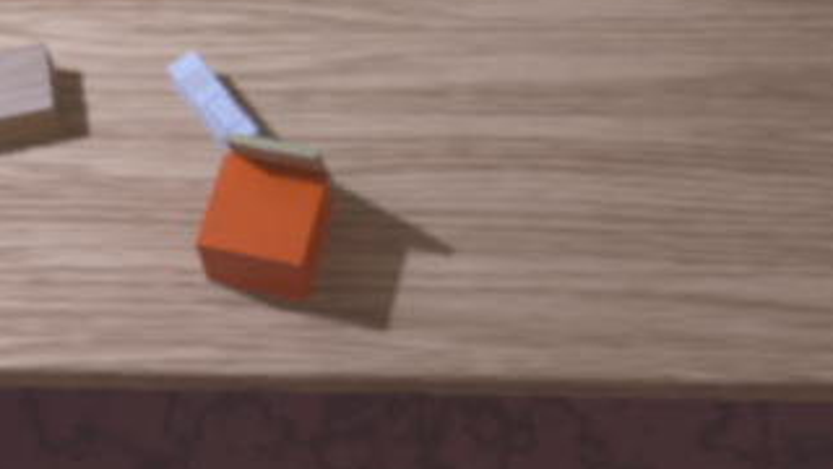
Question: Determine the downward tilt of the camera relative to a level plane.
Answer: roughly 63°

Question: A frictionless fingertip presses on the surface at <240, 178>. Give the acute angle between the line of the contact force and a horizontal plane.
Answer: roughly 90°

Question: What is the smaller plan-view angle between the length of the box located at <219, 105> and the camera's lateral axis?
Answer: roughly 53°

